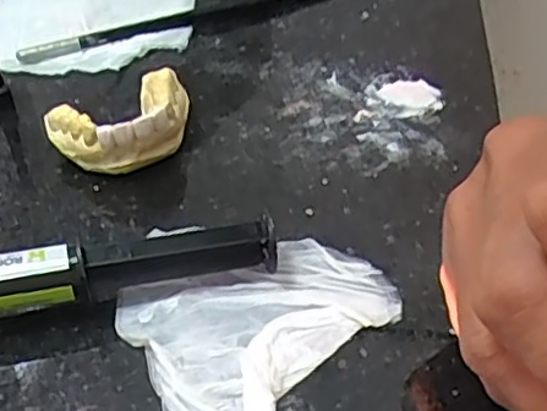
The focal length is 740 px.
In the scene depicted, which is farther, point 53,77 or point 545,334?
point 53,77

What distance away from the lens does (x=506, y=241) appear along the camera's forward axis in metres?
0.155

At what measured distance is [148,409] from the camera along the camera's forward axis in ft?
0.671

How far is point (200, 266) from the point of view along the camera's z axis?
23.0 cm

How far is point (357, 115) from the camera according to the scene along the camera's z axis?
1.020ft

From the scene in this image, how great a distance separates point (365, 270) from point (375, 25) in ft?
0.540

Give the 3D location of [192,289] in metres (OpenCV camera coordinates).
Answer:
(-0.026, 0.027, 0.236)

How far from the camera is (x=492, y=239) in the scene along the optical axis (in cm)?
15.9

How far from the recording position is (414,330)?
0.749 ft

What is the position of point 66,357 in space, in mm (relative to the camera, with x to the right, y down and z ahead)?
(-62, 46, 217)

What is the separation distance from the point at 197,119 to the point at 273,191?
0.052 metres

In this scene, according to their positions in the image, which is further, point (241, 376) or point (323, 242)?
point (323, 242)

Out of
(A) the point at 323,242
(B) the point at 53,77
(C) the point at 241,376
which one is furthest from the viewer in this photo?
(B) the point at 53,77

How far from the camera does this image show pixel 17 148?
29.3cm

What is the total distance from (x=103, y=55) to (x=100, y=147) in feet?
0.268

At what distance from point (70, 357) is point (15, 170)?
0.321 ft

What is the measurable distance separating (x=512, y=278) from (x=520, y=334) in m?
0.011

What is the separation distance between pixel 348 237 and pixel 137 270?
75mm

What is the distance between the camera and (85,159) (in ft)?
0.897

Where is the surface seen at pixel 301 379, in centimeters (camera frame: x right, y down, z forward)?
(0.8, 5.1, 21.3)

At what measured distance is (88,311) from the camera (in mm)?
228

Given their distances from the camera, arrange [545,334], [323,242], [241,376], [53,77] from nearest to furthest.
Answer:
1. [545,334]
2. [241,376]
3. [323,242]
4. [53,77]

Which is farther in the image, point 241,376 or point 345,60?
point 345,60
